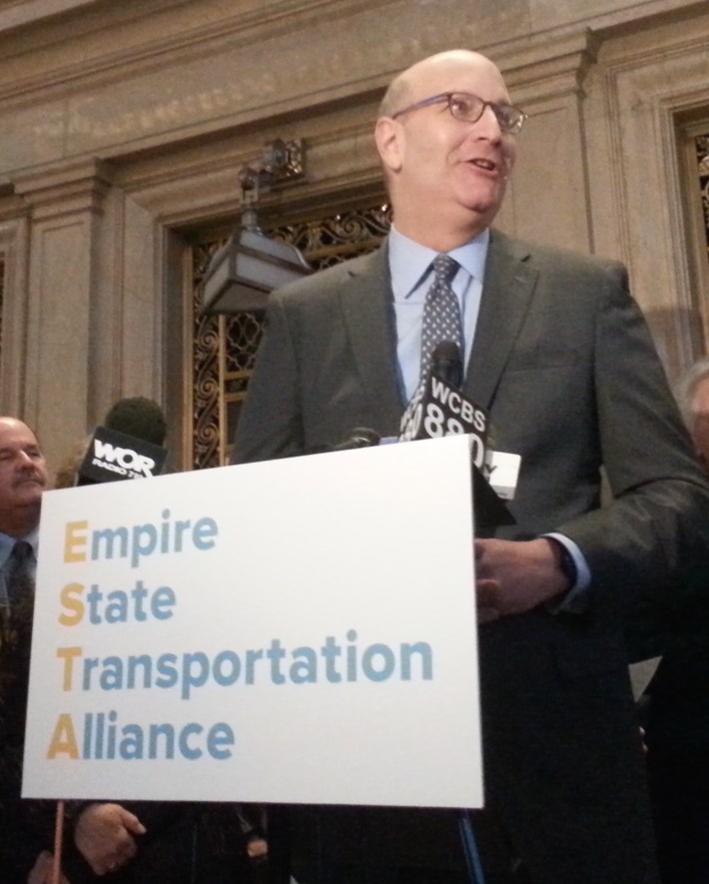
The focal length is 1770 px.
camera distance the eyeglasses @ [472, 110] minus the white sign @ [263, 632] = 0.50 m
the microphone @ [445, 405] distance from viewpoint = 1.71 m
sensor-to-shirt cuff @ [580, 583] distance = 1.85 m
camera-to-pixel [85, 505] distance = 1.78 m
